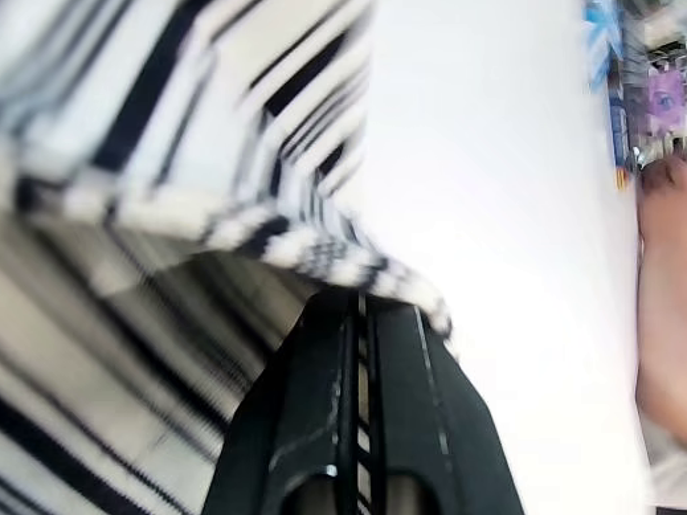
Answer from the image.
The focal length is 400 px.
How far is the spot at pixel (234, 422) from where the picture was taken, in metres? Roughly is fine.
0.06 m
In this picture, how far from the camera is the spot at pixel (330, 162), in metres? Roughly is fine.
0.11 m
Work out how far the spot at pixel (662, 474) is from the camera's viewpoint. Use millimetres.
485 mm
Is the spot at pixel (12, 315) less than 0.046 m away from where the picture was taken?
no
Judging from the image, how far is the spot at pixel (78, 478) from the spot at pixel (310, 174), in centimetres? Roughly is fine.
8 cm
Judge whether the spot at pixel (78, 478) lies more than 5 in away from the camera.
no
